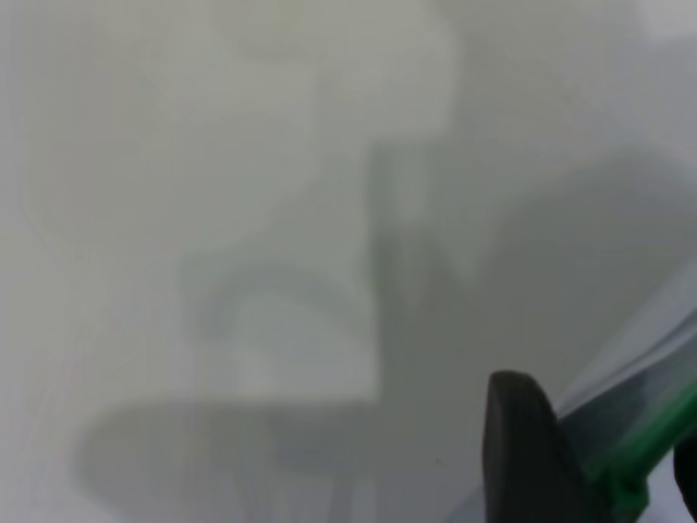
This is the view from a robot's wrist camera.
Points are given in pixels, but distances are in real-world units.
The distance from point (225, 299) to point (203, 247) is 19 mm.
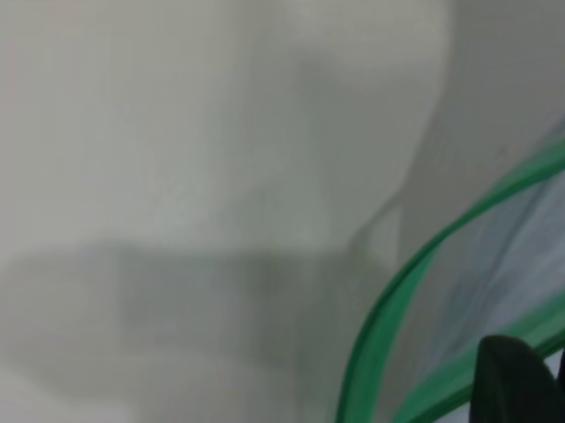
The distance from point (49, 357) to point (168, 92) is 70 mm.
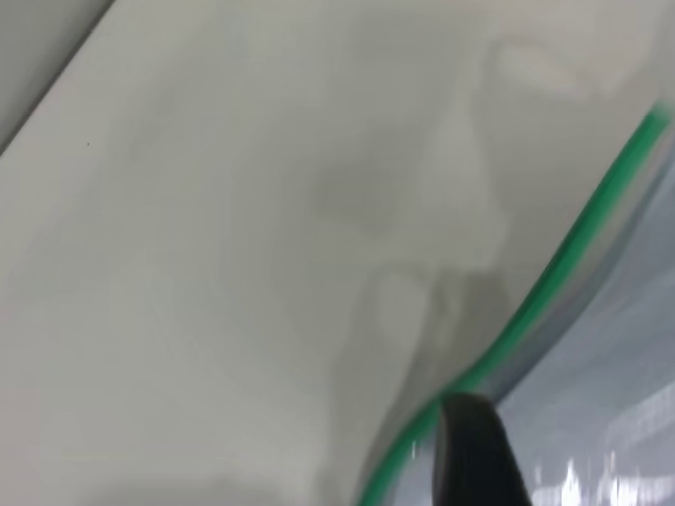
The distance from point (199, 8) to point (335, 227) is 153 mm.
